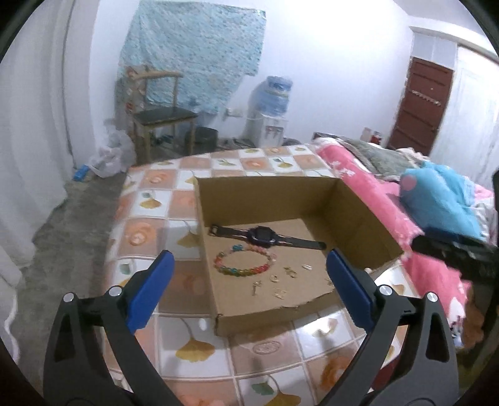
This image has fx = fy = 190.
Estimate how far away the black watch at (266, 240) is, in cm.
35.4
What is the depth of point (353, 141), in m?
0.765
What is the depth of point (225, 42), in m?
1.329
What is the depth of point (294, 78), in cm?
171.2
